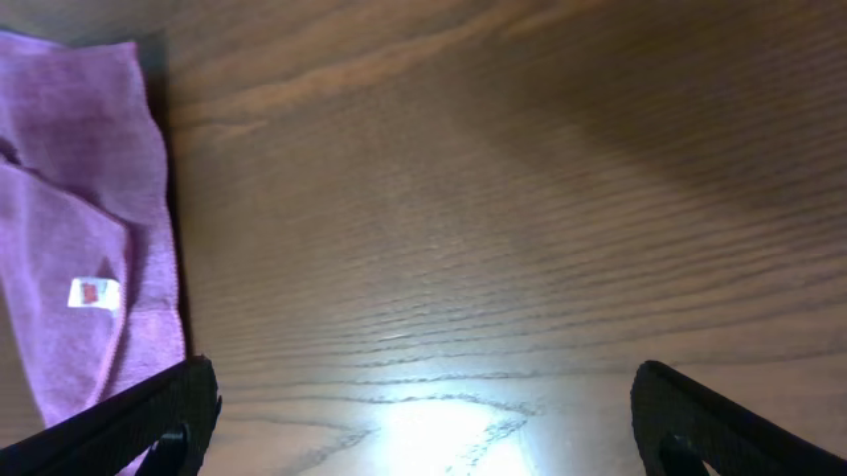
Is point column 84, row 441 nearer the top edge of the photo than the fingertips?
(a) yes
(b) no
(b) no

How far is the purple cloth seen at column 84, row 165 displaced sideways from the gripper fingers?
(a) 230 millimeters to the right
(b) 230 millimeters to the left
(b) 230 millimeters to the left

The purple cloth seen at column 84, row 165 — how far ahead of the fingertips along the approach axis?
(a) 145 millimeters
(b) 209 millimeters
(b) 209 millimeters

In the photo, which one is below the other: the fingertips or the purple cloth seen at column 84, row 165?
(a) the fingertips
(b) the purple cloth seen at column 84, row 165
(a) the fingertips

